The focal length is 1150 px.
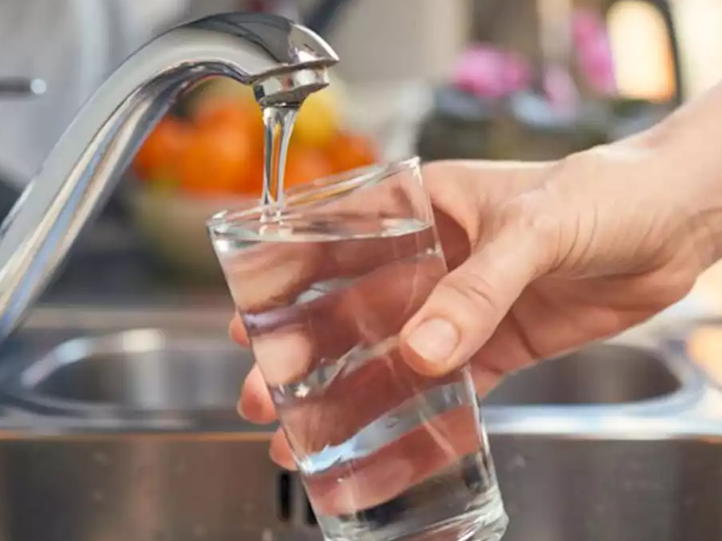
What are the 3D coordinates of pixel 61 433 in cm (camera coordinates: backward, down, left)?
(-58, 8, 15)

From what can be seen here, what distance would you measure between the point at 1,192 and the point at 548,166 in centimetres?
68

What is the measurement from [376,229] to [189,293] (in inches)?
21.8

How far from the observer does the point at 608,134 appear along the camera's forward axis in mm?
1117

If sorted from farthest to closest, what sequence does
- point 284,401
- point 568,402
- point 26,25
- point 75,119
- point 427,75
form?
point 427,75 → point 26,25 → point 568,402 → point 75,119 → point 284,401

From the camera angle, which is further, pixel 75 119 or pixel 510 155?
pixel 510 155

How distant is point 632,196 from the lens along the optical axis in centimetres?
52

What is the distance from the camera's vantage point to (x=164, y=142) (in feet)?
3.52

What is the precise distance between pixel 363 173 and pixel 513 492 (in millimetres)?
226

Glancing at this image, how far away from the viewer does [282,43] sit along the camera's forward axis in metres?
0.41

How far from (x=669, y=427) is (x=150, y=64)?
1.01 feet

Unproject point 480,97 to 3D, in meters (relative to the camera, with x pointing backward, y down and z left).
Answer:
(-1.19, -0.18, -0.12)

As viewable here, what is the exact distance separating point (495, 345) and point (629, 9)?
1.72 m

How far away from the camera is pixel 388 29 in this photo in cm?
196

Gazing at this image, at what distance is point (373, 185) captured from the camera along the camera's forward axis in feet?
1.37

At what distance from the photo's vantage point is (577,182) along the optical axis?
51 centimetres

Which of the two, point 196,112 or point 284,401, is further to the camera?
point 196,112

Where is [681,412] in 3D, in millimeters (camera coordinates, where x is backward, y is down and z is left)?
(-599, 73, -165)

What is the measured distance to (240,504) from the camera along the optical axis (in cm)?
58

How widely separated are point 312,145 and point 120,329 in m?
0.37

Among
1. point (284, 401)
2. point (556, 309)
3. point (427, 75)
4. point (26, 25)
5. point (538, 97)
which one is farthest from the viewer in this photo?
point (427, 75)

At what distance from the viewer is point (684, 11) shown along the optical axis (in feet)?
9.70

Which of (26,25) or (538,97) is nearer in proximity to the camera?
(26,25)
